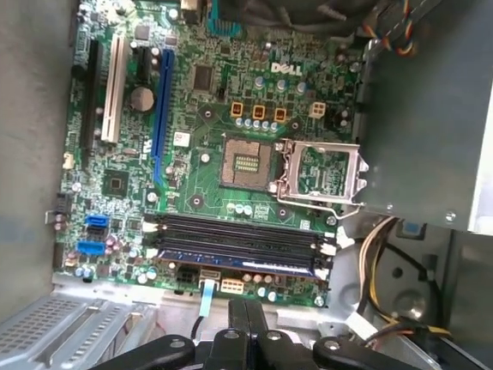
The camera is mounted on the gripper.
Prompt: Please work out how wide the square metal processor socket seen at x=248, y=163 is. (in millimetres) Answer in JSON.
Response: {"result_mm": 41}

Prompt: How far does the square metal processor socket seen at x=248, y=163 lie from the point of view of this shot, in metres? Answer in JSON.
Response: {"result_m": 0.293}

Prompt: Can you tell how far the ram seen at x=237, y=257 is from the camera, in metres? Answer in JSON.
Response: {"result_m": 0.292}

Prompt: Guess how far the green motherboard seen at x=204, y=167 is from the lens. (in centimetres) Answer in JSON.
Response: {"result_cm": 29.4}

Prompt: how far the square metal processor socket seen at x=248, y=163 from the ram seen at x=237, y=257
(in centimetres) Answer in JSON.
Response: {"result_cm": 8.2}

